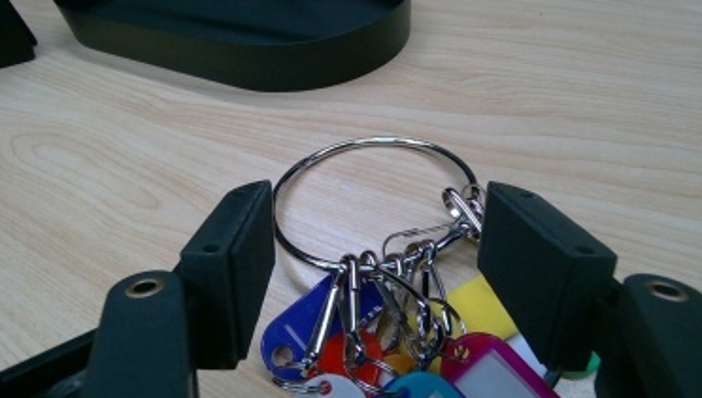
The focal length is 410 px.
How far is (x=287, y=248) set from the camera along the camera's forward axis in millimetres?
162

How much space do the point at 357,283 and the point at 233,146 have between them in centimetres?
11.7

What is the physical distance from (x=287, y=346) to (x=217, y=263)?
0.072m

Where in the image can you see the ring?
(374, 142)

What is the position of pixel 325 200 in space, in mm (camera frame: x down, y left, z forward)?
(1, 11, 182)

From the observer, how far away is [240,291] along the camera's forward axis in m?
0.074

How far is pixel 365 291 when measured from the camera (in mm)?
134

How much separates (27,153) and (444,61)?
0.812 ft

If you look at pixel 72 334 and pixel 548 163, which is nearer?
pixel 72 334

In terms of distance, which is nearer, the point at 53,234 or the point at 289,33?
the point at 53,234

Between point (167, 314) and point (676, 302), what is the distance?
0.078 meters

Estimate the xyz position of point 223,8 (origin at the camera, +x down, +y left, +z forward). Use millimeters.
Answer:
(-159, 106, 338)

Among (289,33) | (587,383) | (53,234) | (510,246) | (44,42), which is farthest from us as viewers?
(44,42)

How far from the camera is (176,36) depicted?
9.68 inches

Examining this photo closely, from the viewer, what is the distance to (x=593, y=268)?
71 mm

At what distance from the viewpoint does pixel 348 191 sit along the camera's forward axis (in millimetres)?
185

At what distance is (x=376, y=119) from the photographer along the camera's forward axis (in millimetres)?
220

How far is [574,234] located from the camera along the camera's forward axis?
0.078 metres
